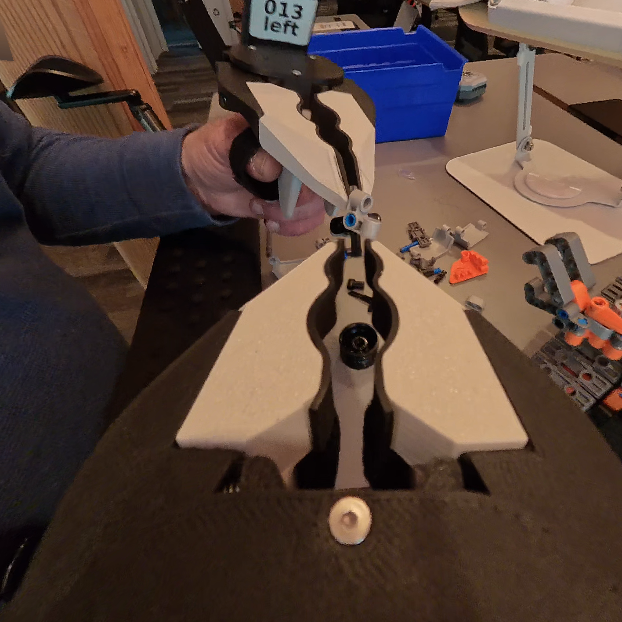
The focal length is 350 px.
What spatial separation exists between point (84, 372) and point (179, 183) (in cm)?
15.0

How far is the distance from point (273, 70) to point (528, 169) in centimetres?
35.5

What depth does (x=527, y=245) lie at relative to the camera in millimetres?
326

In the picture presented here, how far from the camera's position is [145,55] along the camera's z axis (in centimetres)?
407.8

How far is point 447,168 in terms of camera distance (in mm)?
424

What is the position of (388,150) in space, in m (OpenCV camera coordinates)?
(0.114, -0.234, 0.479)

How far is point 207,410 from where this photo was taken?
7.4cm

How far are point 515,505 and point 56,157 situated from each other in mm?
392

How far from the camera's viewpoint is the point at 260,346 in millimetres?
86

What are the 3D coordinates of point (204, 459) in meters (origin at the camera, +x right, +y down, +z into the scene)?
(-0.017, 0.025, 0.066)

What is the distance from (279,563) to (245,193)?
0.852ft

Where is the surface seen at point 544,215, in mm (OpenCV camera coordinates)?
(253, -103, 345)

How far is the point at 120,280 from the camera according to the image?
198.8 cm

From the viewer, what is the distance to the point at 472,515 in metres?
0.051

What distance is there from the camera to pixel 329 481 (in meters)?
0.227

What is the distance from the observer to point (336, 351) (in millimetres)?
285
